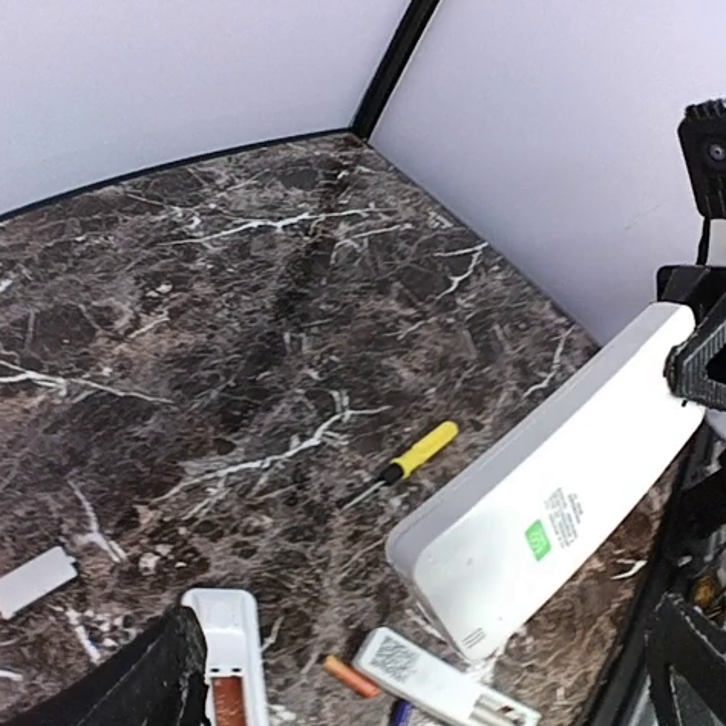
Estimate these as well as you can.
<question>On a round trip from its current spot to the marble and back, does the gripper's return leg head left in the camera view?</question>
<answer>No</answer>
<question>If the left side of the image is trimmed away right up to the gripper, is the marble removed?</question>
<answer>Yes</answer>
